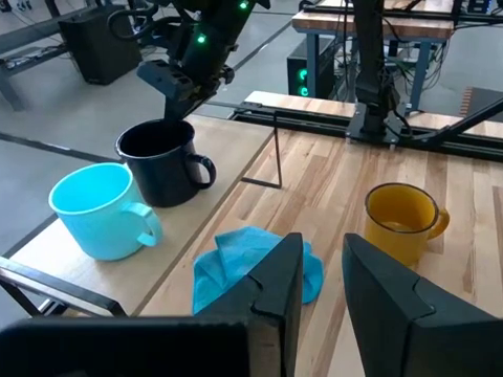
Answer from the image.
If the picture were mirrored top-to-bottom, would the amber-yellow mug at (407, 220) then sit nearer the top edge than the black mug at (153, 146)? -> yes
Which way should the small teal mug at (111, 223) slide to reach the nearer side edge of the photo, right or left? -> left
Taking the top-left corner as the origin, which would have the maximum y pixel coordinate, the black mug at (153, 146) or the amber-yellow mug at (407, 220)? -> the amber-yellow mug
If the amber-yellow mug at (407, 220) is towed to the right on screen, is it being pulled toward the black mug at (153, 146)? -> no
